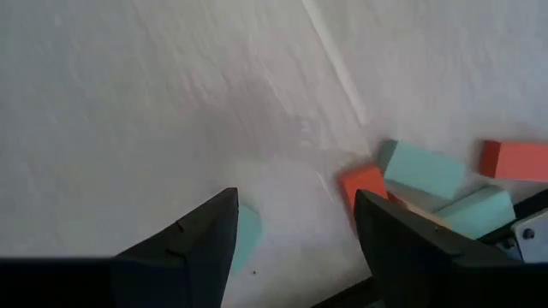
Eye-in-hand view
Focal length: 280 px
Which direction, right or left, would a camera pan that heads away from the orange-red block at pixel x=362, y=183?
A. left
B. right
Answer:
A
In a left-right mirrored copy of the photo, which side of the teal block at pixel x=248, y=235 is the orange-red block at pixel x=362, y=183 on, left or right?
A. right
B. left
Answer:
B
